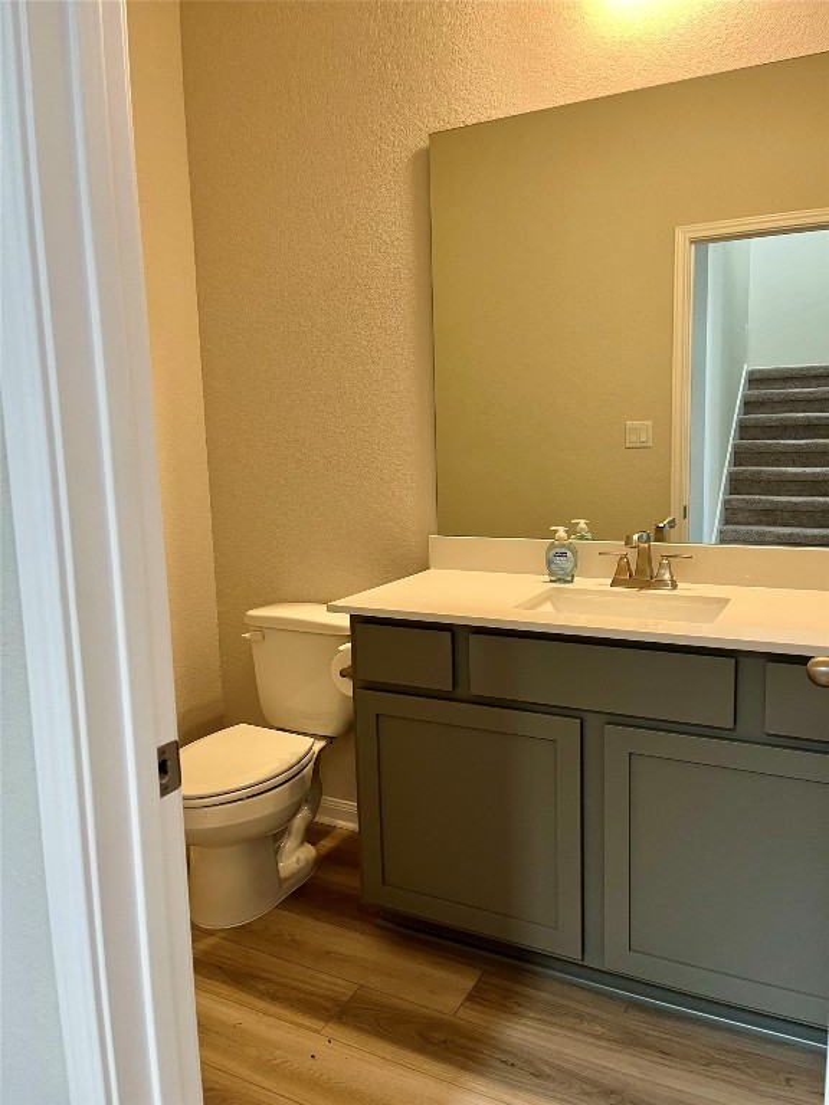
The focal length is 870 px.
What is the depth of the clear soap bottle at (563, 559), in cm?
224.2
